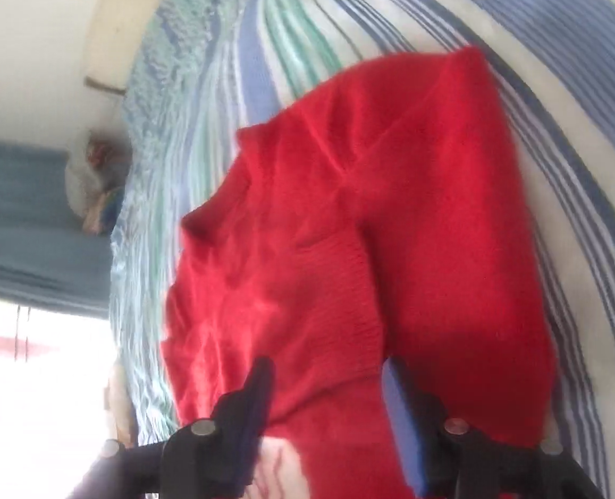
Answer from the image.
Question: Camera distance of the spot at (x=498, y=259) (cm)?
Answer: 9.3cm.

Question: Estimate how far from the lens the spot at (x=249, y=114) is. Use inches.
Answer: 11.1in.

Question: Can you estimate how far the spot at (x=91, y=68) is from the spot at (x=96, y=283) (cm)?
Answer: 124.0cm.

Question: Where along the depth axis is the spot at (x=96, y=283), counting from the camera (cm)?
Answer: 164.6cm.

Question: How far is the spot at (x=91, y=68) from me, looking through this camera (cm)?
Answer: 128.1cm.

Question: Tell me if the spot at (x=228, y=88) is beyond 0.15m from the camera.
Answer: Yes.

